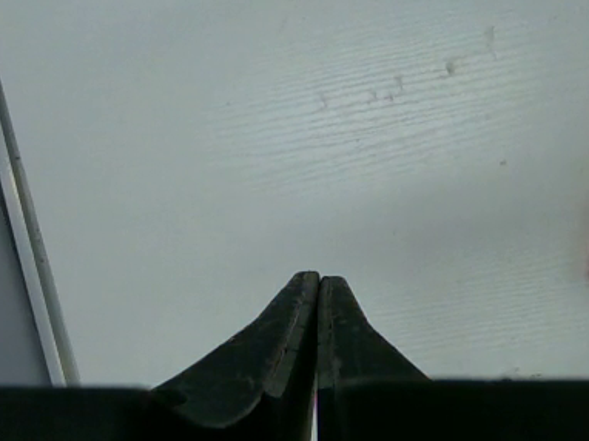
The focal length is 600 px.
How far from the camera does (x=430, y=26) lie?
1.122 ft

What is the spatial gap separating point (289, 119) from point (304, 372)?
0.28 meters

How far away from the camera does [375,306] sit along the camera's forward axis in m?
0.37

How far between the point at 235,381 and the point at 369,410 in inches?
2.03

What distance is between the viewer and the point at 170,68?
0.38 m

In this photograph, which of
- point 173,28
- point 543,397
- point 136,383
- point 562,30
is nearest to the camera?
point 543,397

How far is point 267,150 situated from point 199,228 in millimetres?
66

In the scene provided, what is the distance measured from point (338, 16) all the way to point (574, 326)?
230 mm

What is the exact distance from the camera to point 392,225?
14.14 inches

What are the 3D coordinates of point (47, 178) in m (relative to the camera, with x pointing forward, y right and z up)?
(0.401, -0.159, 0.027)

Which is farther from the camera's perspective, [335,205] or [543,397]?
[335,205]

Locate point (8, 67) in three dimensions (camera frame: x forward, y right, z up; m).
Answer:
(0.398, -0.182, 0.098)

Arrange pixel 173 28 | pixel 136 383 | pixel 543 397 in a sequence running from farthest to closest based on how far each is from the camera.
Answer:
1. pixel 136 383
2. pixel 173 28
3. pixel 543 397

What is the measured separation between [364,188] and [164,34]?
0.508ft

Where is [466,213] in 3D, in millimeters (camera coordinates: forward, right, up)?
(349, 102, 4)

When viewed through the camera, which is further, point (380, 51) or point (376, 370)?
point (380, 51)

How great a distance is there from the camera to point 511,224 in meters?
0.34

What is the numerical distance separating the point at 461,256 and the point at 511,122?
0.273 ft

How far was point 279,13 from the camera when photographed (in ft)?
1.18

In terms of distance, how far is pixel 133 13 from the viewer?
1.237 ft

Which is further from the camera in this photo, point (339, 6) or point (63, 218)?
point (63, 218)

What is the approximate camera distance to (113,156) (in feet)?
1.28

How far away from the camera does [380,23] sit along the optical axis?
34.8cm
